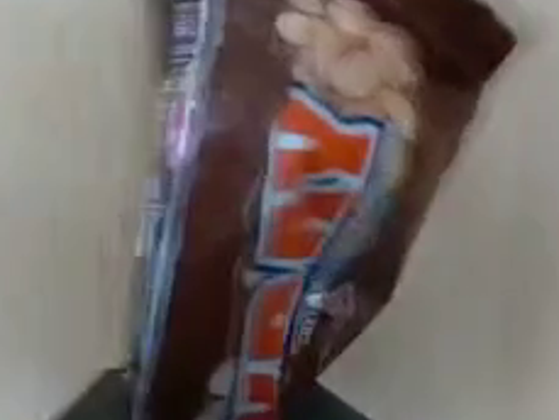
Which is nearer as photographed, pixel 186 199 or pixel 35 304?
pixel 186 199

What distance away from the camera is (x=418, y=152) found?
8.7 cm

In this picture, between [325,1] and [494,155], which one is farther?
[494,155]

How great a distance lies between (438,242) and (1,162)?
2.48 inches

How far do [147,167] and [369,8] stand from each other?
41mm

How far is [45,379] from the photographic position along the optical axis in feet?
0.370

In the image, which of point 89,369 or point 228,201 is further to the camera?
point 89,369

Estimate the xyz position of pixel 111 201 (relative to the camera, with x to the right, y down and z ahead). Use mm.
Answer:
(-24, -1, 111)

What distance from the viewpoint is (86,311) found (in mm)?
112

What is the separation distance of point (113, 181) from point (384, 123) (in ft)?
0.142

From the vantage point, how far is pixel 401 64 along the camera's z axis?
85 millimetres

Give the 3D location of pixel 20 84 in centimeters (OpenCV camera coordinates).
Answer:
(-3.6, -1.8, 10.7)

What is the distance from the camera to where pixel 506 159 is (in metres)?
0.118

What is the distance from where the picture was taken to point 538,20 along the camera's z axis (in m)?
0.116

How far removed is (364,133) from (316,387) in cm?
3.2

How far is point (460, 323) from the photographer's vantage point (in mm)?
120

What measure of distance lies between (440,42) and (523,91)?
33 mm

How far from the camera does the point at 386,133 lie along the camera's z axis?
3.30 inches

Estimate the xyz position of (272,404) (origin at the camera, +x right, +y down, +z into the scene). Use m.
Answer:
(-0.001, 0.021, 0.085)

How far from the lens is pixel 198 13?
3.22 inches

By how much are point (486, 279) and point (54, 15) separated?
2.81 inches
